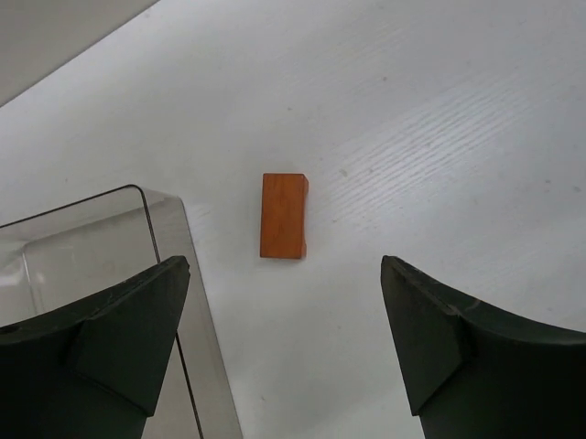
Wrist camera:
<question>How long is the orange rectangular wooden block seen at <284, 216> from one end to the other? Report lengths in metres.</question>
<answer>About 0.057 m</answer>
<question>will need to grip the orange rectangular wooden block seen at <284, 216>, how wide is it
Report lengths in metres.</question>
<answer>About 0.029 m</answer>
